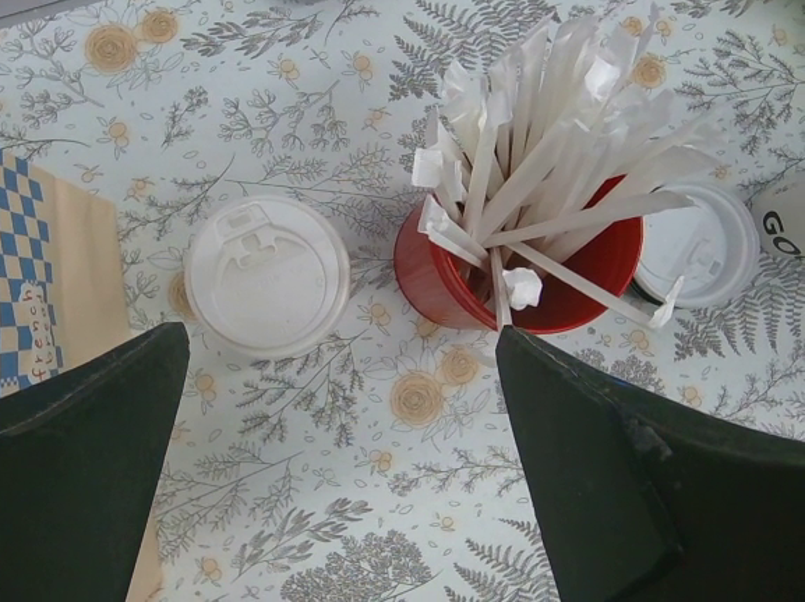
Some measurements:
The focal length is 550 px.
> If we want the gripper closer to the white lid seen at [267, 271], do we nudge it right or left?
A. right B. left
B
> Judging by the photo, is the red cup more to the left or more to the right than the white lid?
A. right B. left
A
